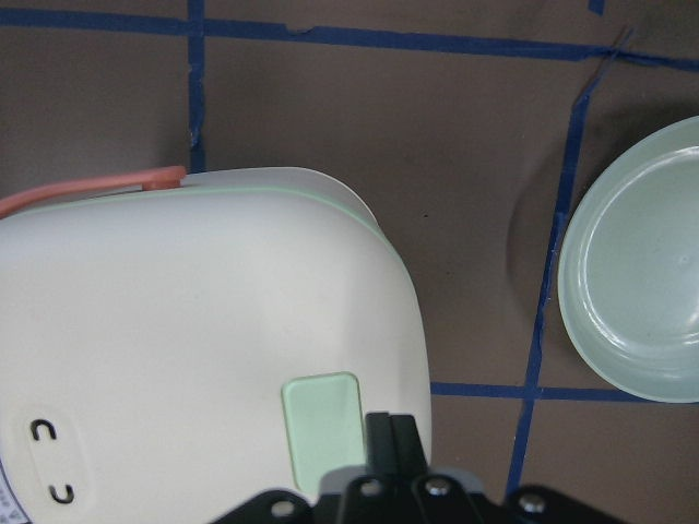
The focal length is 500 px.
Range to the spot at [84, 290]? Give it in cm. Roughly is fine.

About 17 cm.

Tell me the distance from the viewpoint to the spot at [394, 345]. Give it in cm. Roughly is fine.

Depth: 17 cm.

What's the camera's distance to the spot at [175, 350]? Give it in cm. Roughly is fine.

Looks like 17 cm.

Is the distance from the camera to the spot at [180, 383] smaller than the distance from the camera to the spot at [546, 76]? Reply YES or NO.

YES.

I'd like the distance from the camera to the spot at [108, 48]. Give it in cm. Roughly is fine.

31 cm.

